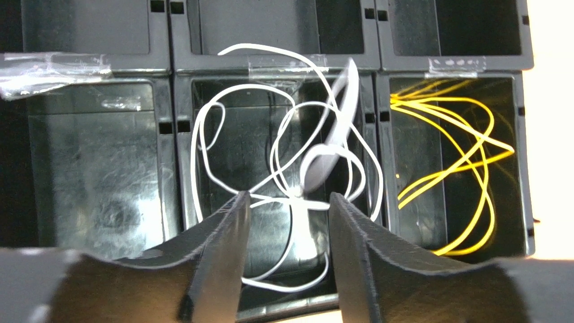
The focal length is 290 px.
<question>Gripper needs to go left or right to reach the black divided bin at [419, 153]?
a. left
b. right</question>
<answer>b</answer>
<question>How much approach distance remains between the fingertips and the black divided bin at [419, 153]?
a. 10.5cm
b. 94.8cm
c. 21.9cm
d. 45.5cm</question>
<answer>a</answer>
